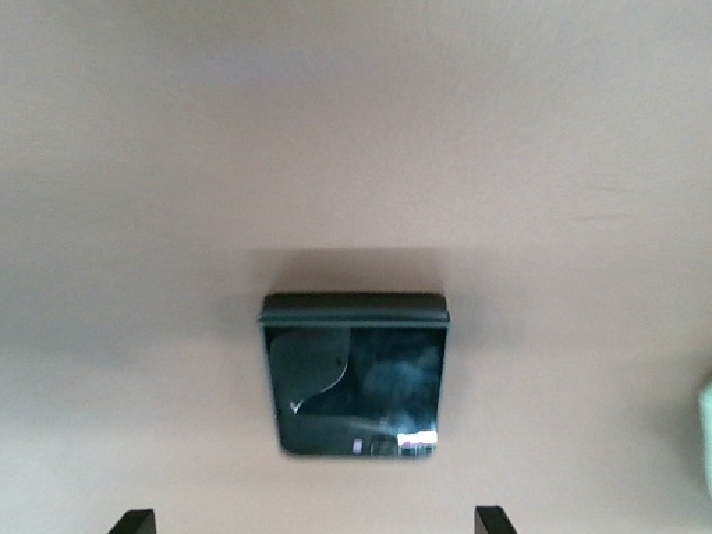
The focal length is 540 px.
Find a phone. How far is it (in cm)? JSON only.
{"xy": [354, 378], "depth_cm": 21.8}
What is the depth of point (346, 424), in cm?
23.3
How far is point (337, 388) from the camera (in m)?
0.222
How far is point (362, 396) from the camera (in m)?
0.224
